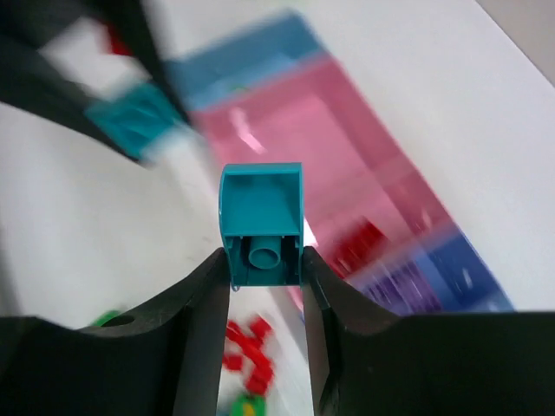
[request] please estimate depth for the spot at pixel x=351, y=159
Give it in centimeters. Answer in JSON.
[reply] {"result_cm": 40.9}
[request] Let me know how far beyond the spot at pixel x=336, y=209 the spot at pixel x=492, y=19 sits along the viewing direction. Give it in centimeters. Answer in JSON.
[reply] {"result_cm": 8.6}
[request] Range to the spot at pixel x=246, y=333 in centimeters? Answer in JSON.
[reply] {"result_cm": 35.4}
[request] i need the depth for the spot at pixel x=19, y=302
Give it in centimeters. Answer in JSON.
[reply] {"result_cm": 36.3}
[request] Is the camera more than 30 cm away from the spot at pixel x=130, y=172? Answer in JSON.
[reply] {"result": true}
[request] What's the depth to the spot at pixel x=198, y=80 in centimeters? Answer in JSON.
[reply] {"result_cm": 40.7}
